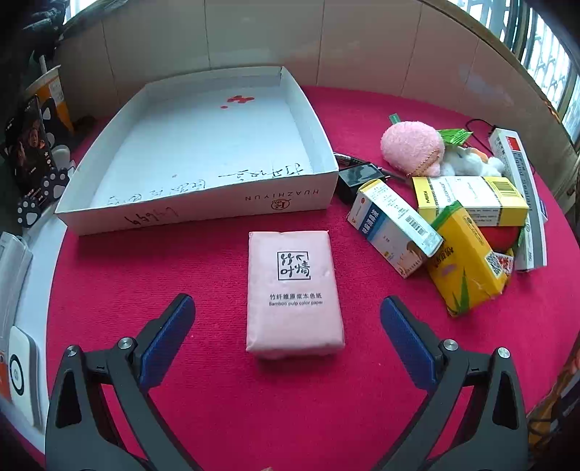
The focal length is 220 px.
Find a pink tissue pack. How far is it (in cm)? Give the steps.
Pixel: (294, 290)
Opposite edges: (247, 295), (338, 294)
Size in pixels = √((338 − 247)² + (295 − 294)²) = 91 px
True size ≈ 4.8 cm
Depth = focal length × true size ÷ size in pixels = 220 × 4.8 ÷ 91 = 11.6 cm
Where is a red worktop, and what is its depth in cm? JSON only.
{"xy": [182, 287], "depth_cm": 13.9}
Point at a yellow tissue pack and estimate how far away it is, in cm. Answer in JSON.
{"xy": [468, 265], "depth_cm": 11.4}
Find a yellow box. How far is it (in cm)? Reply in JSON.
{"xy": [471, 198], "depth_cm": 14.2}
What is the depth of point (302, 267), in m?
0.12
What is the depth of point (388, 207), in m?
0.14
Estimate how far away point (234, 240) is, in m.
0.16
